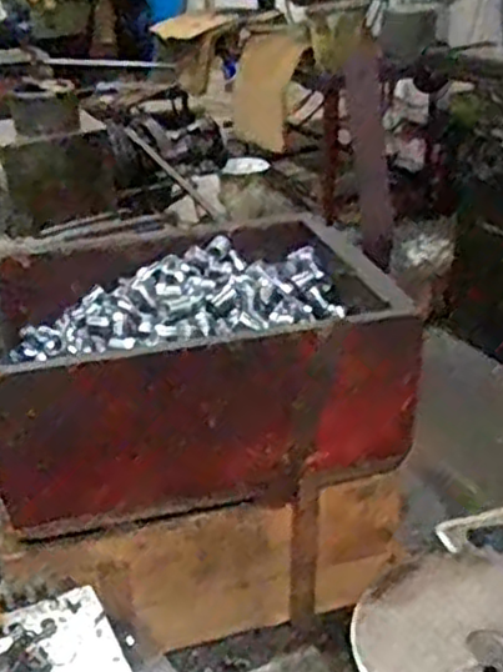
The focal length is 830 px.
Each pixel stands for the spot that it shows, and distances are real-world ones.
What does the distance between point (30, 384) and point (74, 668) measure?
0.677ft

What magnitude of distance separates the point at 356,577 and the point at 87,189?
0.78 meters

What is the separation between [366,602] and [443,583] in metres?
0.06

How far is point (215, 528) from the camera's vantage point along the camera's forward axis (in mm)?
718

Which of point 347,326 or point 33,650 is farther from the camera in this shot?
point 347,326

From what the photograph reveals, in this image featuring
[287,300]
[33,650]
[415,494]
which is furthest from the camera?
[415,494]

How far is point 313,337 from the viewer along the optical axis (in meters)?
0.66

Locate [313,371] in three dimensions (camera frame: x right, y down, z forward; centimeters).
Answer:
(5.0, 2.9, 67.9)

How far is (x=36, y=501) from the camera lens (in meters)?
0.65

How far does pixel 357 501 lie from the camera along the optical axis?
759 millimetres

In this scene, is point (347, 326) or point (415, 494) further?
point (415, 494)

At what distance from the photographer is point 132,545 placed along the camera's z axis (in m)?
0.70

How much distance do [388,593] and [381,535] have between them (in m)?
0.16

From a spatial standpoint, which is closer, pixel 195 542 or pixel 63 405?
pixel 63 405

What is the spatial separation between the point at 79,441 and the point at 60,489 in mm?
44

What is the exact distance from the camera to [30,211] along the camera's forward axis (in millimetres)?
1332

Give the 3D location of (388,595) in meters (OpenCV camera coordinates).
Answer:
(0.103, 0.195, 0.630)

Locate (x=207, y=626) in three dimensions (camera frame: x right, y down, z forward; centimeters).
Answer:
(-4.1, 27.0, 76.4)

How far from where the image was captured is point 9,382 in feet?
1.98

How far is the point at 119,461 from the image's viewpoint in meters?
0.66

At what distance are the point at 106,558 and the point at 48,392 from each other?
0.17m

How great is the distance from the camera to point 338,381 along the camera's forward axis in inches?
27.34

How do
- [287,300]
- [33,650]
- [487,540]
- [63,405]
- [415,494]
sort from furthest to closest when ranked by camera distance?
[415,494] > [487,540] > [287,300] > [63,405] > [33,650]
